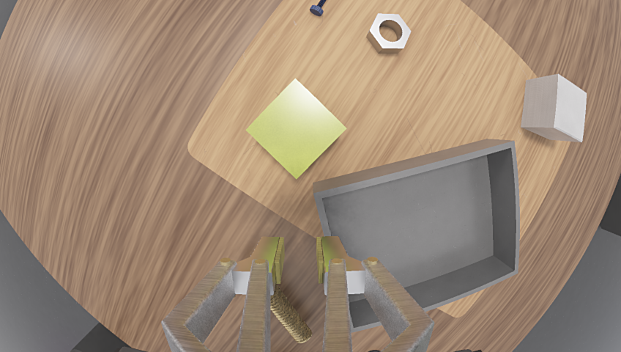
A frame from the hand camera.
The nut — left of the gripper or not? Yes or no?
no
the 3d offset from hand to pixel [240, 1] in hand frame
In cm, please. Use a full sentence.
I'd say 5.8 cm to the left, 18.3 cm up and 10.7 cm forward.
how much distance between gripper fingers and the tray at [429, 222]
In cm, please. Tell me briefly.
Approximately 15.4 cm.
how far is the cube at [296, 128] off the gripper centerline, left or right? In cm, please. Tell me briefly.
0.4 cm to the left or so.
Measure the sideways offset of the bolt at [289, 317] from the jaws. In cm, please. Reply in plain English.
1.3 cm to the left to line up with the bolt at [289, 317].
